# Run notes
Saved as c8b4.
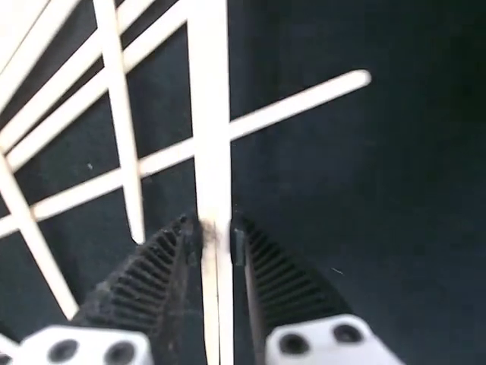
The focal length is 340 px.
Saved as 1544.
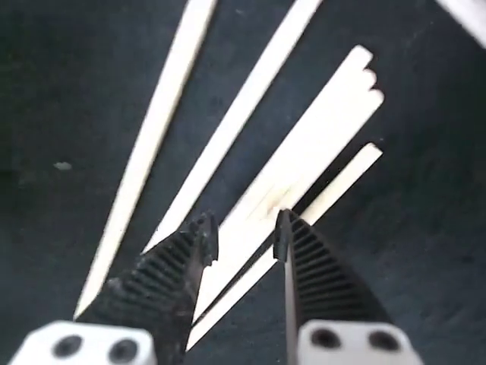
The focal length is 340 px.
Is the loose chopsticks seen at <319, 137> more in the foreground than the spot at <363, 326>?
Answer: no
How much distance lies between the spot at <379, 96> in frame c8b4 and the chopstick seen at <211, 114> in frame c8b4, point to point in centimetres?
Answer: around 6.5 cm
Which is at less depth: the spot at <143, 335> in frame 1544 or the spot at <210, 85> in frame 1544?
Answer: the spot at <143, 335> in frame 1544
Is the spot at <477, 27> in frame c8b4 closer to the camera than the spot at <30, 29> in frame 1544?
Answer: no
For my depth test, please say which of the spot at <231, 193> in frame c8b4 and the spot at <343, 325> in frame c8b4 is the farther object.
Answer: the spot at <231, 193> in frame c8b4
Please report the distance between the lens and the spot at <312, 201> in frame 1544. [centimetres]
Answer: around 13.1 cm
